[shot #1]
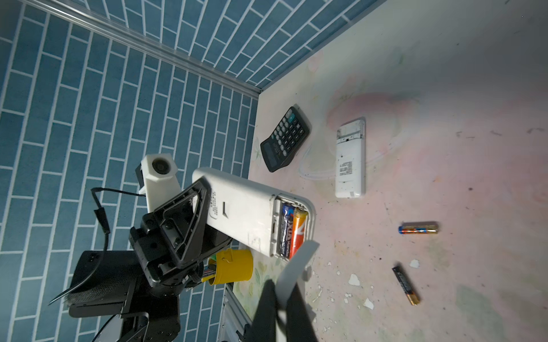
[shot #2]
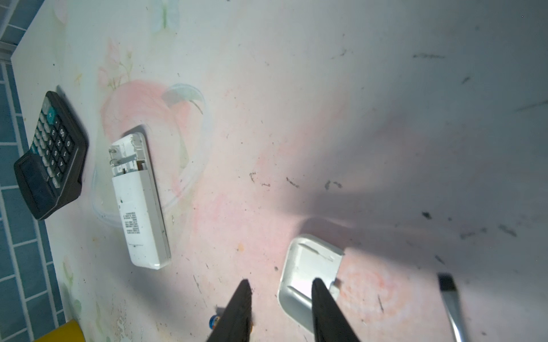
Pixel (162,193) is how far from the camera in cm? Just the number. 19.4
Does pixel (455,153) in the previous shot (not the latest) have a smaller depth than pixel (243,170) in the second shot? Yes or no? no
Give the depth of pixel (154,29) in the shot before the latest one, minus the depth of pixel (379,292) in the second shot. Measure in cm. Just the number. 43.6
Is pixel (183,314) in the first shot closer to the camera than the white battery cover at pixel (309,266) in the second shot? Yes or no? no
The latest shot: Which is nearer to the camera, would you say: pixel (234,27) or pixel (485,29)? pixel (485,29)
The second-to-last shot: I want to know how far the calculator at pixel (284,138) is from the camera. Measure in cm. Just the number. 51.1
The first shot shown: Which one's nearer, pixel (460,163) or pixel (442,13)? pixel (460,163)
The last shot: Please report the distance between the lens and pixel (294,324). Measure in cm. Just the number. 13.6
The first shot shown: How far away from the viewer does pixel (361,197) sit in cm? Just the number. 32.8
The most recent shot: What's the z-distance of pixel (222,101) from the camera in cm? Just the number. 14.1
